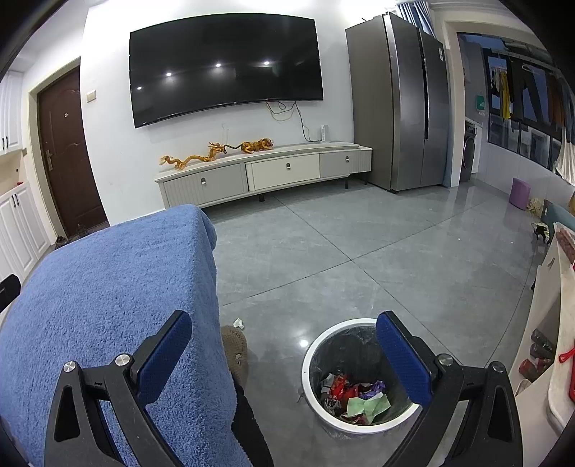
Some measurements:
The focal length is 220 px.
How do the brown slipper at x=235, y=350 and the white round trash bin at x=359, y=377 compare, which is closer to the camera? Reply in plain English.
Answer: Looking at the brown slipper at x=235, y=350 and the white round trash bin at x=359, y=377, the camera sits closer to the white round trash bin.
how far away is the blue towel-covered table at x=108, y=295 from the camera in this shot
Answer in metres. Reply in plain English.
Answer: The distance between the lens and the blue towel-covered table at x=108, y=295 is 0.254 metres.
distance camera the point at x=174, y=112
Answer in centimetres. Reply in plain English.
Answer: Relative to the camera, the point at x=174, y=112 sits at a depth of 123.5 centimetres.
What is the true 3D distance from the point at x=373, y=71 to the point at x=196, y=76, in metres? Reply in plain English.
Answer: The point at x=373, y=71 and the point at x=196, y=76 sit about 1.486 metres from each other.
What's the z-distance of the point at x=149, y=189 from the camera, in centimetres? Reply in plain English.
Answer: In camera coordinates, the point at x=149, y=189 has a depth of 149.3 centimetres.
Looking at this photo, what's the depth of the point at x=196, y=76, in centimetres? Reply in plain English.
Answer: The distance from the camera to the point at x=196, y=76 is 114.6 centimetres.
